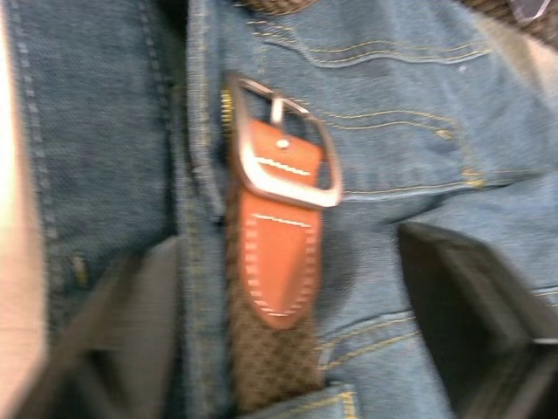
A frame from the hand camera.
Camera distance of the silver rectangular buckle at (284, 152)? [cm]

It's about 10.3 centimeters away.

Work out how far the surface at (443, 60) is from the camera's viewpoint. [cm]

That's 20.5 centimeters.

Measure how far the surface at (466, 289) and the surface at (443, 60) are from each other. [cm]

About 18.7 centimeters apart.

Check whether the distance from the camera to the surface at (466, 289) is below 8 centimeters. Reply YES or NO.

YES.

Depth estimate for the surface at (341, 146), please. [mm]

Approximately 141 millimeters.

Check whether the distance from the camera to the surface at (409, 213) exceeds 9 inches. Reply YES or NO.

NO.

